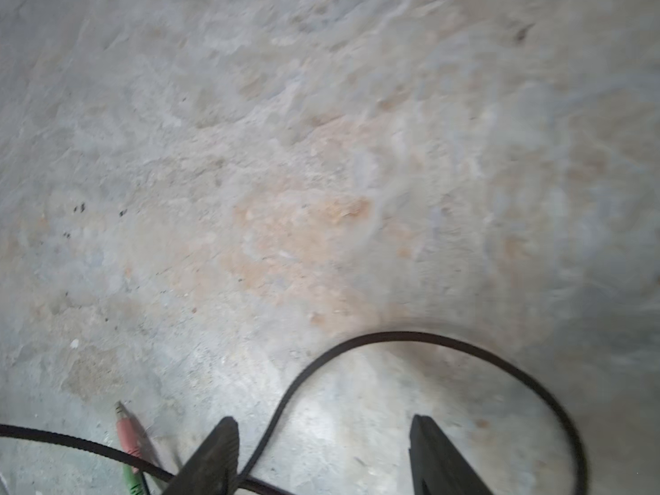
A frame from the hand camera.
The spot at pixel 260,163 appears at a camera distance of 198 mm.
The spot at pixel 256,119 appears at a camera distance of 204 mm.
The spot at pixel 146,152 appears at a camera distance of 232 mm.
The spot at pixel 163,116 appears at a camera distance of 231 mm.
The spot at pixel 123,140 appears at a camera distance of 242 mm.
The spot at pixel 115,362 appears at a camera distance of 213 mm.
